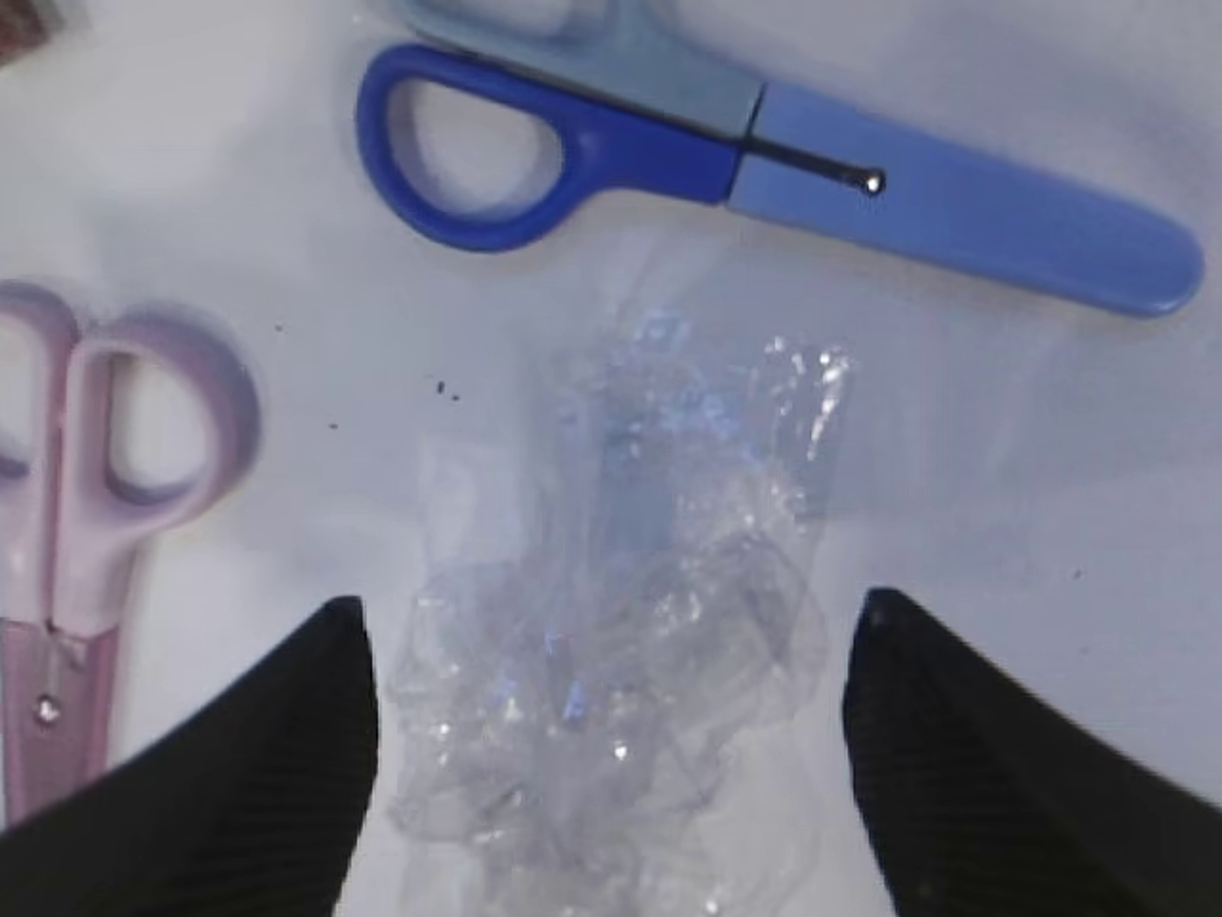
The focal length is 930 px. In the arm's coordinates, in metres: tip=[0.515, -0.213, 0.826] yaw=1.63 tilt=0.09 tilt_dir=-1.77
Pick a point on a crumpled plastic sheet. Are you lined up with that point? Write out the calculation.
Crumpled plastic sheet: pixel (611, 612)
Going straight down, the gripper lands at: (620, 494)
Offset right in the image ≈ -0.001 m
Offset up in the image ≈ -0.022 m
Image right, in the arm's axes = (cos(yaw), sin(yaw)) = (cos(1.63), sin(1.63)) = (-0.059, 0.998)
Image up, in the arm's axes = (-sin(yaw), cos(yaw)) = (-0.998, -0.059)
Move = offset right * image right + offset up * image up = -0.001 * (-0.059, 0.998) + (-0.022) * (-0.998, -0.059) = (0.022, 0.000) m
New position = tip + move = (0.515, -0.213) + (0.022, 0.000) = (0.537, -0.213) m
Distance to move = sqrt(0.022^2 + 0.000^2) = 0.022 m
Lined up (within 0.02 m)? 0.022 >= 0.02, so no
